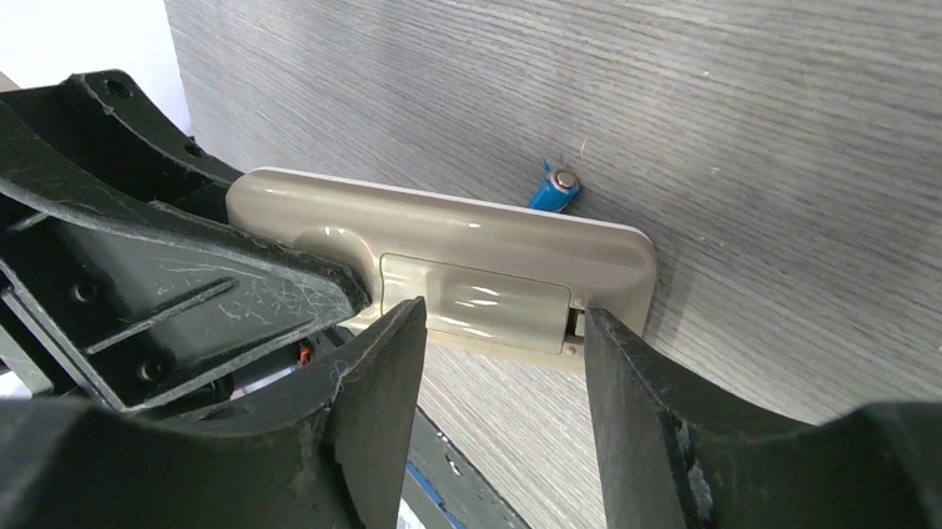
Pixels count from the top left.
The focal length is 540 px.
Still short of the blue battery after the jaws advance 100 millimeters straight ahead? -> no
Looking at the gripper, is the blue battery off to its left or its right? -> right
